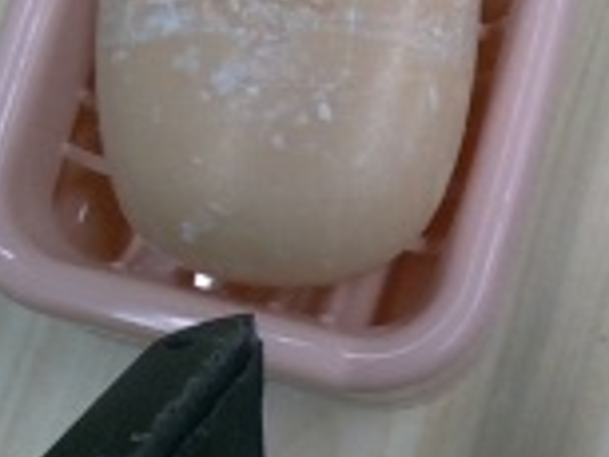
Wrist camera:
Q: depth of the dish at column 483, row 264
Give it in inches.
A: 5.0in.
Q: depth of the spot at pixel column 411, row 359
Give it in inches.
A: 4.9in.
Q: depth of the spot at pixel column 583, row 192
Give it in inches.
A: 6.3in.
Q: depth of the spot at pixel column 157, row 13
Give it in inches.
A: 5.2in.
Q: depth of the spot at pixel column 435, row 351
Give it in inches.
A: 4.9in.
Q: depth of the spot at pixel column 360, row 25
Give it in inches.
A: 5.0in.
